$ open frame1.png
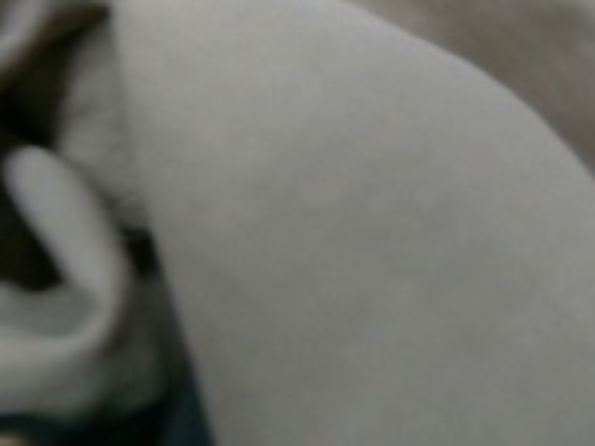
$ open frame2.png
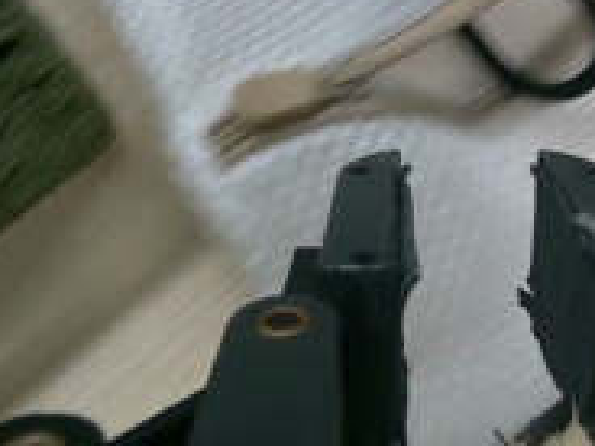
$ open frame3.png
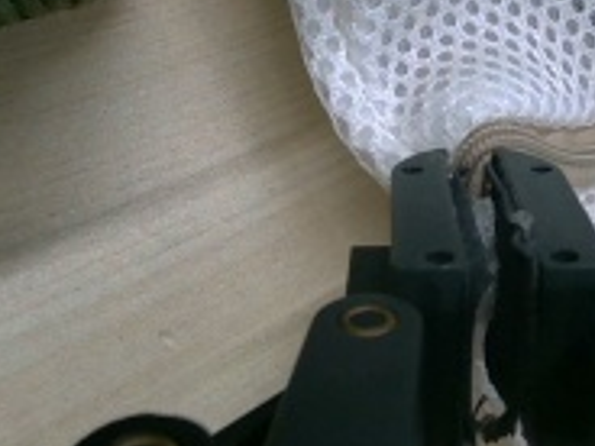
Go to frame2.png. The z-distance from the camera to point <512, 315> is 6 inches.
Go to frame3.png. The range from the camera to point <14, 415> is 4 inches.
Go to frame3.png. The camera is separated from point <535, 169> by 4 inches.
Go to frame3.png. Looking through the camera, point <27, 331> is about 4 inches away.
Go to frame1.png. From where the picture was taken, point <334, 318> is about 3 inches away.
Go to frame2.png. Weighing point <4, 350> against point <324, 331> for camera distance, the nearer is point <324, 331>.
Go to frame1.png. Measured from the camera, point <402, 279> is 3 inches away.
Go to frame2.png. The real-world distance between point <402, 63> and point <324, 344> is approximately 5 inches.
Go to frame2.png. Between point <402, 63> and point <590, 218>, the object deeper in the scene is point <402, 63>.
